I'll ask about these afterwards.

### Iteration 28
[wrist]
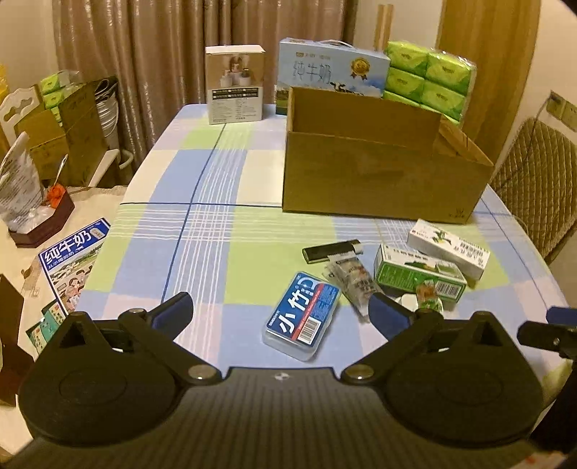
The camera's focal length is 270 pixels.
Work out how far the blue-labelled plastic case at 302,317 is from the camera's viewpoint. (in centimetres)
24.3
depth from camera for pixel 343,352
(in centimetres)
24.8

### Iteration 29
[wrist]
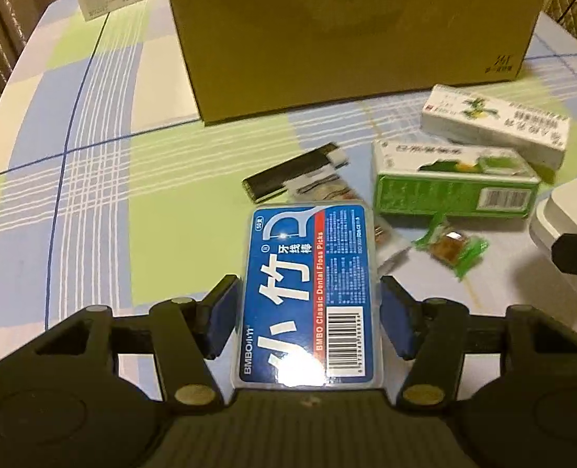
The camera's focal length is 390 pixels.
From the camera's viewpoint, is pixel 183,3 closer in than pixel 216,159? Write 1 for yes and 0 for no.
1
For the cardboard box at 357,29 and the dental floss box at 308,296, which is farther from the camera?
cardboard box
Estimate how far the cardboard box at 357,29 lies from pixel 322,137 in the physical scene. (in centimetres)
9.4
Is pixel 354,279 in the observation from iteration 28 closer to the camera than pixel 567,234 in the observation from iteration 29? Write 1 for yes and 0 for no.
0
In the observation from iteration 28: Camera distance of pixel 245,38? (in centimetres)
115.3

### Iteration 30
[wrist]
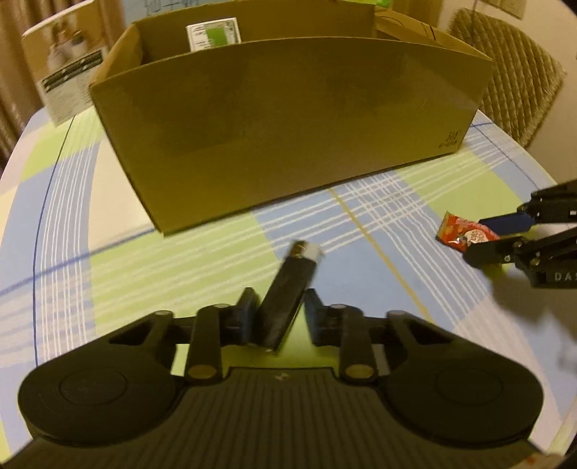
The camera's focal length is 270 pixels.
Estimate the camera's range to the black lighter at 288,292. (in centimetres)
15.4
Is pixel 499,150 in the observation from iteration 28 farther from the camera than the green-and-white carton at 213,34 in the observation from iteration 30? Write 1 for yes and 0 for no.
1
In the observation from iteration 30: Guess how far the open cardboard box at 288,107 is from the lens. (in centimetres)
14.4
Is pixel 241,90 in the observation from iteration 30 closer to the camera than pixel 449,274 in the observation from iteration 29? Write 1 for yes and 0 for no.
1
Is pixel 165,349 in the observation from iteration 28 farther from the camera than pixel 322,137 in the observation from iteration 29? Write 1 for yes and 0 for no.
0
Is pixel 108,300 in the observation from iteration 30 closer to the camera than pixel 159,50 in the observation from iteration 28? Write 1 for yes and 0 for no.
1
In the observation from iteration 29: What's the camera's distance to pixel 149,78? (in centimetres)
37.5
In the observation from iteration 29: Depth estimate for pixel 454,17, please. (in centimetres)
26.7
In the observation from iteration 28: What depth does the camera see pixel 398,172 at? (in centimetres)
33.5
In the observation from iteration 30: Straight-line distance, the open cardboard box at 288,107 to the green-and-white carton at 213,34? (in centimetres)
17.3
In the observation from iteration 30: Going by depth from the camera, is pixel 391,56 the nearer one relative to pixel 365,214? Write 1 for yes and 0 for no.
1
